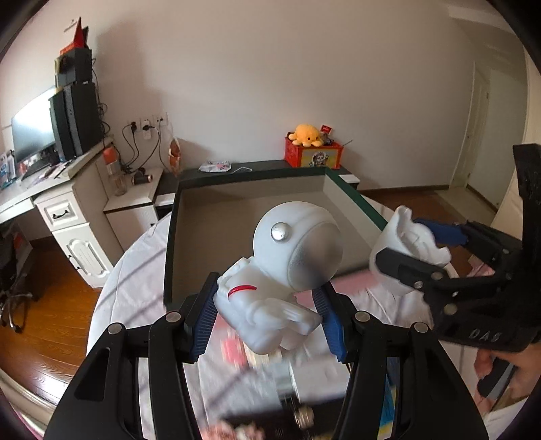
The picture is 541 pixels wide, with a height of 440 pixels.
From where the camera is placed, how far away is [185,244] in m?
0.270

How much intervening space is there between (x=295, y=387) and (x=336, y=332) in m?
0.110

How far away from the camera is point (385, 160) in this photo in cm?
160.3

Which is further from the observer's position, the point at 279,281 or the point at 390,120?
the point at 390,120

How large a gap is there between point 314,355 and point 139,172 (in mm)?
1236

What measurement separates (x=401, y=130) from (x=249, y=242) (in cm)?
189.5

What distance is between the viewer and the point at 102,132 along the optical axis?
82.7cm

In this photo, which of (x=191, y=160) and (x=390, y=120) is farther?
(x=390, y=120)

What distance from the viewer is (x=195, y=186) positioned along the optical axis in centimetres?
33.2

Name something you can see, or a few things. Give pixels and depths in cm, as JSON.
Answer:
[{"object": "box", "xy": [169, 257], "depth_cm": 20.1}, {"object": "astronaut", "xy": [287, 271], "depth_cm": 7.9}]

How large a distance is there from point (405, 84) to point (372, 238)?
5.942 feet

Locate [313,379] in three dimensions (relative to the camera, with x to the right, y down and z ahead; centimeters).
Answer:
(4.0, 13.1, 13.5)

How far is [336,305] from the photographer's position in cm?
8.3

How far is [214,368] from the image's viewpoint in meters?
0.158

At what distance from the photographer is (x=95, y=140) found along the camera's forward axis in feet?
2.519

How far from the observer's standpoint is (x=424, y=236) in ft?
0.451

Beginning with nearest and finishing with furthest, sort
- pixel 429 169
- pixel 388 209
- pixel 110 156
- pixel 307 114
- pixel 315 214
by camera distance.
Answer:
1. pixel 315 214
2. pixel 388 209
3. pixel 110 156
4. pixel 307 114
5. pixel 429 169

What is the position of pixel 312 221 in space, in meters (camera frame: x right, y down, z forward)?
(0.019, 0.000, 0.081)
